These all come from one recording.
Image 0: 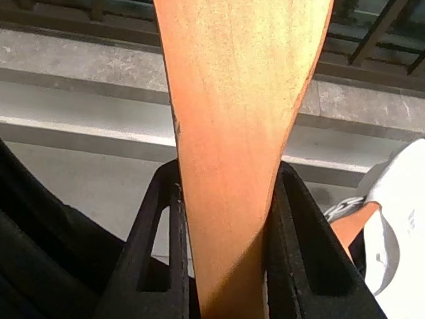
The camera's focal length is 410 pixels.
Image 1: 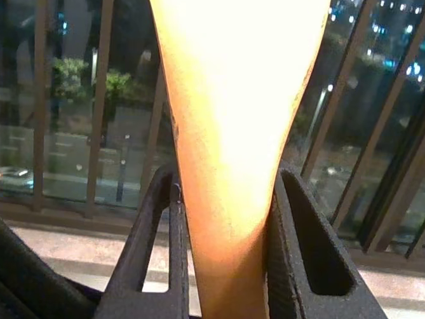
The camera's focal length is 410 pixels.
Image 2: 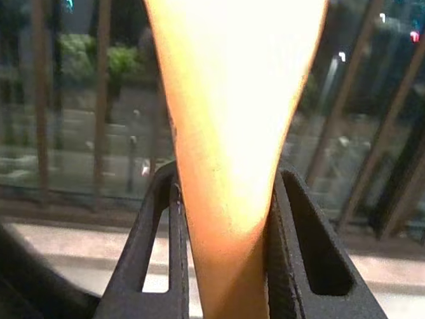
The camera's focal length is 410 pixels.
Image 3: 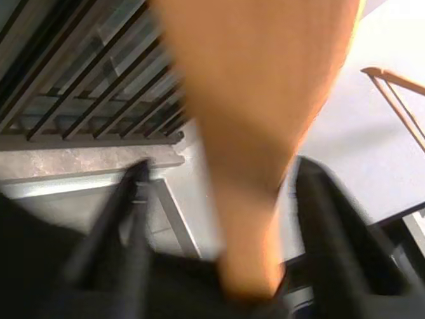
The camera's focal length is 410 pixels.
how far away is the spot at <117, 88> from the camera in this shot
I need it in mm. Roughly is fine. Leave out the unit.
1233
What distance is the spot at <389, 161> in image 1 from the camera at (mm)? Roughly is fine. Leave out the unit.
1111
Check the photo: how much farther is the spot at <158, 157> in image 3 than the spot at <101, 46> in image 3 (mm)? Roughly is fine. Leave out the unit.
713
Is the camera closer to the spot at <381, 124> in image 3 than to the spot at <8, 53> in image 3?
no
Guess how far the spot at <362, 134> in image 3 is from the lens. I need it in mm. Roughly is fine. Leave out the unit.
1446
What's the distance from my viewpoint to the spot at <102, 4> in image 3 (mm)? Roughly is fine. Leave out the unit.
892
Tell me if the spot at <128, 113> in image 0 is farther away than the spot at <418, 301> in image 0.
yes
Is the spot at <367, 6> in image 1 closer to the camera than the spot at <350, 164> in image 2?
yes
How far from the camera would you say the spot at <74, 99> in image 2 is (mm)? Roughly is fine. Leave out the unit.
925
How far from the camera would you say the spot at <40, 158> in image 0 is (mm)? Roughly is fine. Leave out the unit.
981
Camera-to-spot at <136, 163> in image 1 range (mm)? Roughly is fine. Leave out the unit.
1029
